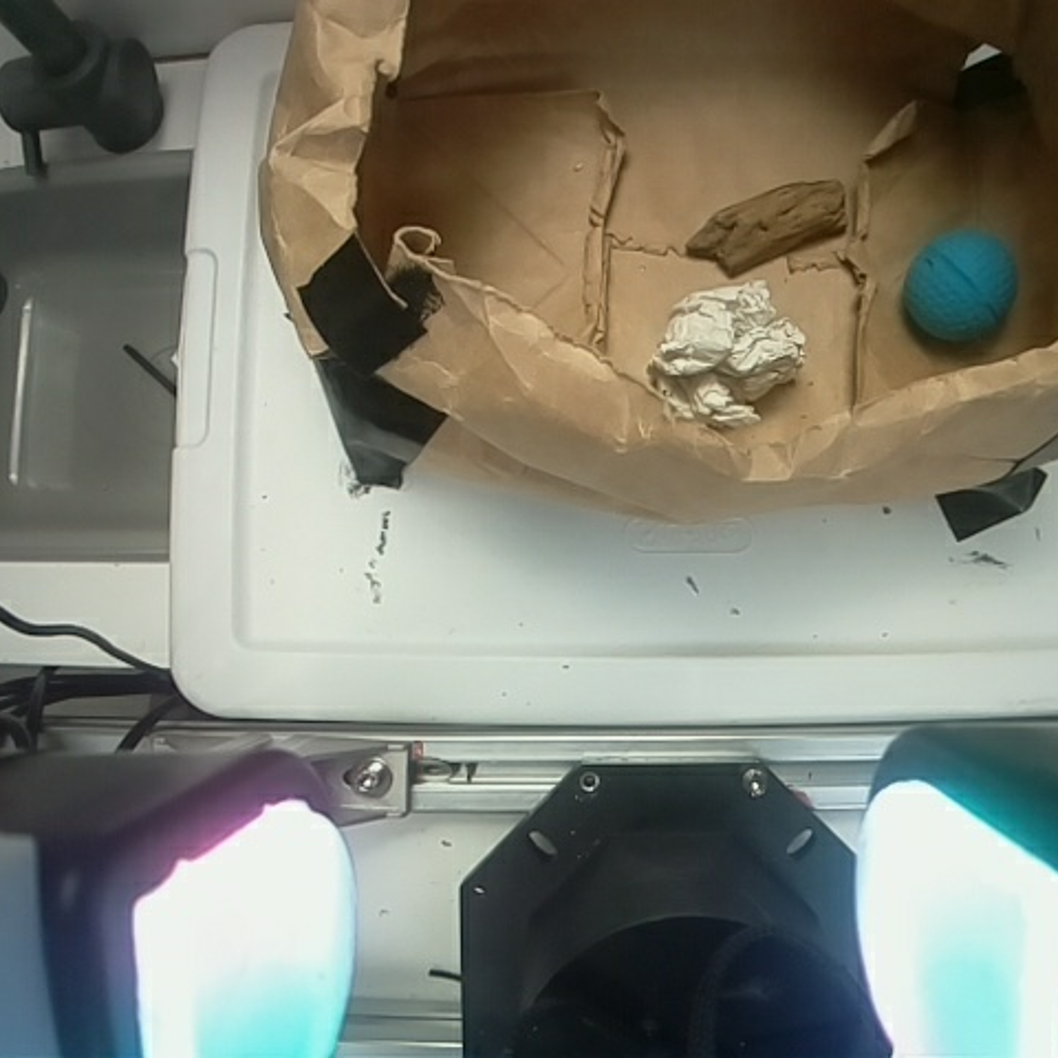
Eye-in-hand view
Query: As the image shows it, is the brown paper bag tray near <569, 417> left or right of the blue ball near <957, 287>?
Result: Left.
Query: Against the brown paper bag tray near <569, 417>, is the brown wood chip near <772, 219> positioned right or left in this shot?
Result: Right.
Query: Against the crumpled white paper wad near <726, 349>, is the blue ball near <957, 287> positioned right or left in this shot?
Result: Right.
